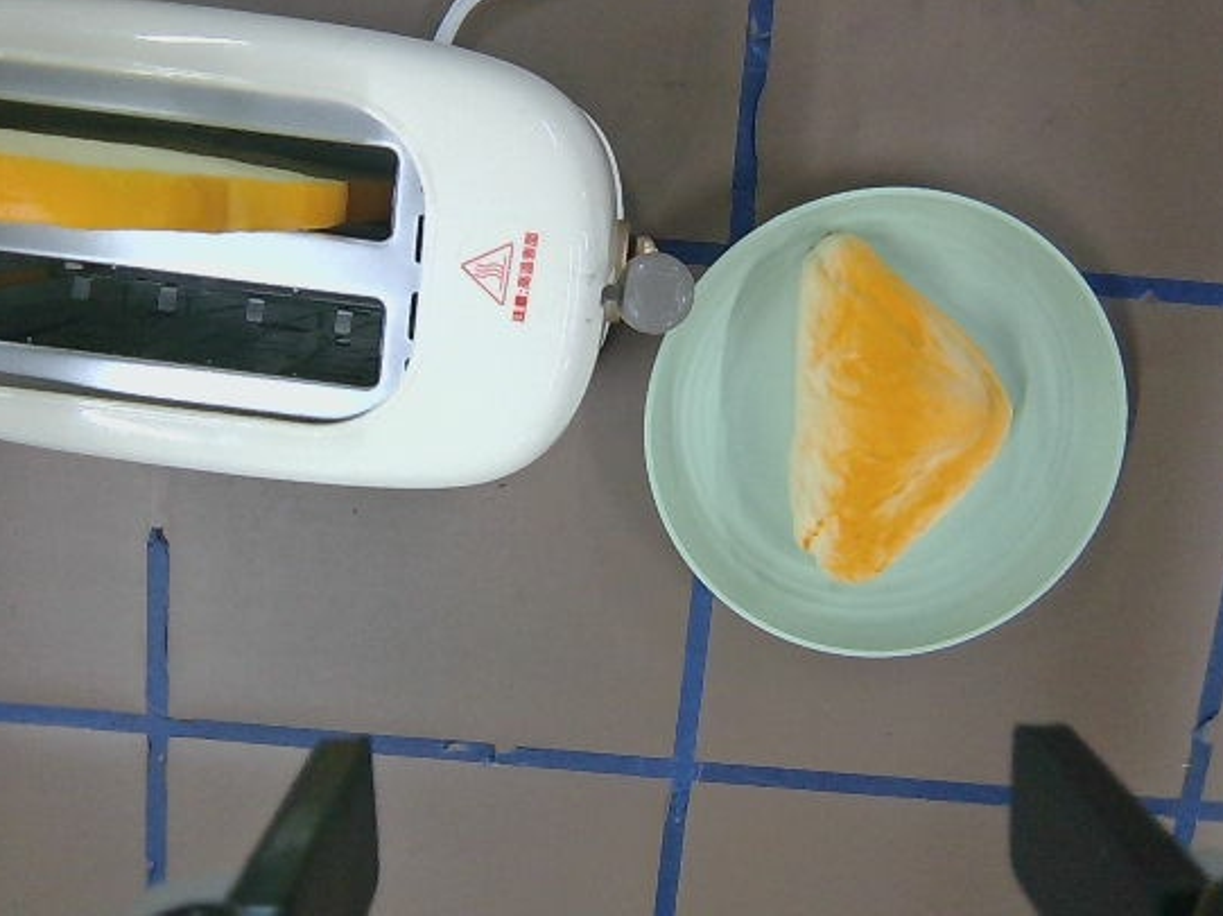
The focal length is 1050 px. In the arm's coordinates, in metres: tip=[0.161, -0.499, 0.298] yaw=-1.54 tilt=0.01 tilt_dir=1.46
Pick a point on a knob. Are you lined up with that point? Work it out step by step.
Knob: at (658, 295)
Going straight down, the gripper lands at: (648, 442)
Offset right in the picture ≈ 0.002 m
Offset up in the picture ≈ 0.064 m
Picture right, in the arm's axes = (cos(yaw), sin(yaw)) = (cos(-1.54), sin(-1.54)) = (0.031, -1.000)
Picture up, in the arm's axes = (-sin(yaw), cos(yaw)) = (1.000, 0.031)
Move = offset right × picture right + offset up × picture up = 0.002 × (0.031, -1.000) + 0.064 × (1.000, 0.031) = (0.064, 0.000) m
Target = tip + move = (0.161, -0.499) + (0.064, 0.000) = (0.225, -0.499) m
Distance to move = √(0.064² + 0.000²) = 0.064 m
Lined up (within 0.02 m)? 0.064 ≥ 0.02, so no
